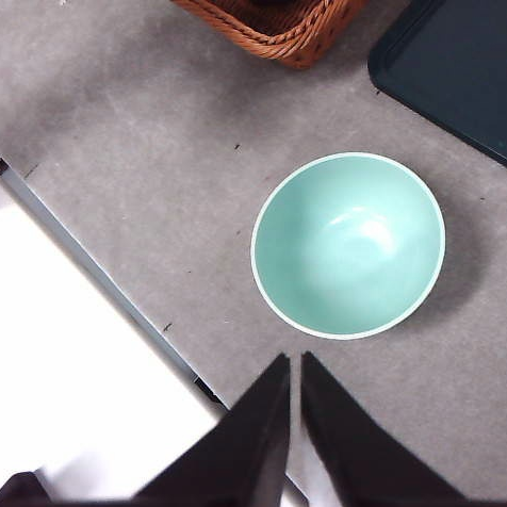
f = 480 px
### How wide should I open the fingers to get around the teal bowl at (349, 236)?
Around 11.6 cm, I'd say.

